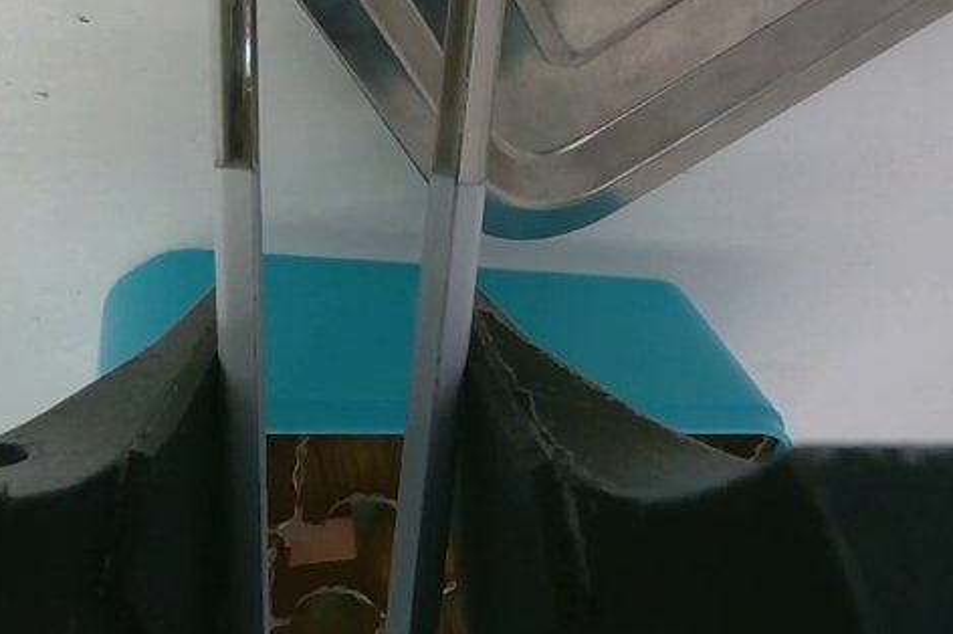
### is the teal box lid at (x=622, y=328) down or up from the brown celled insert at (x=330, y=471) in the frame
up

### Which horizontal direction in the frame leads the brown celled insert at (x=330, y=471) to the teal box lid at (x=622, y=328)?
right

